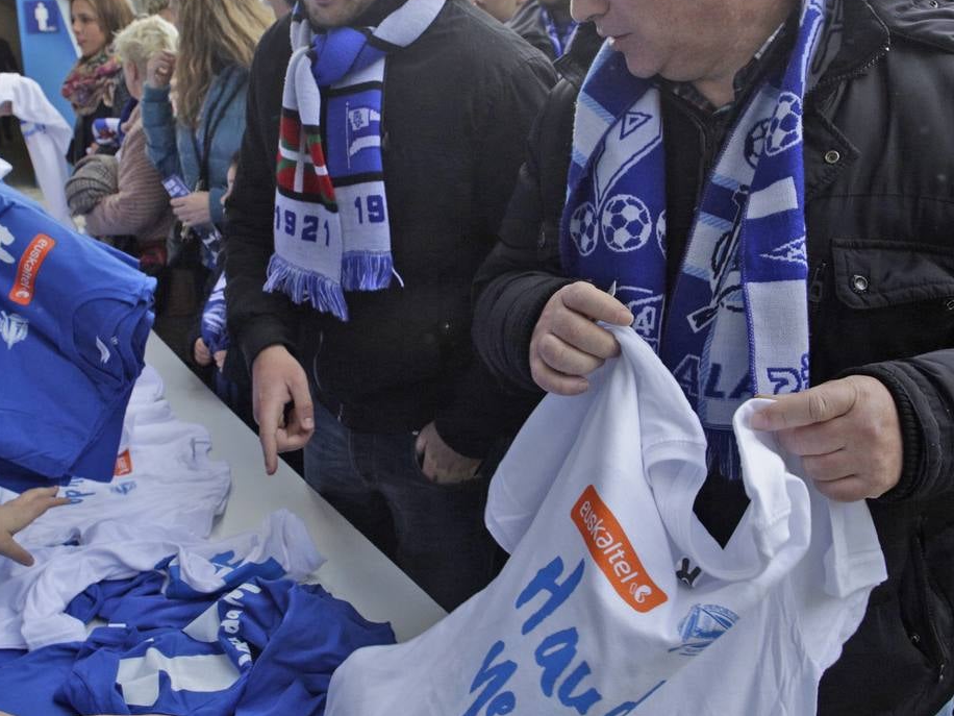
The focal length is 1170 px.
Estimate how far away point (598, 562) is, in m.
0.880
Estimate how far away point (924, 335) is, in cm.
89.0
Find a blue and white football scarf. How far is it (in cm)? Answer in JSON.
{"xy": [728, 232], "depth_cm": 92.4}
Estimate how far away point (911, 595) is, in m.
0.924
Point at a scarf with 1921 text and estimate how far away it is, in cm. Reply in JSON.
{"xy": [335, 159], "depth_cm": 128.2}
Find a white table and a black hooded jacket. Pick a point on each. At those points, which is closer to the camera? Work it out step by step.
White table: at (290, 494), depth ~ 150.9 cm
Black hooded jacket: at (428, 212), depth ~ 125.4 cm
Depths: 125.4 < 150.9
Closer to the camera: black hooded jacket
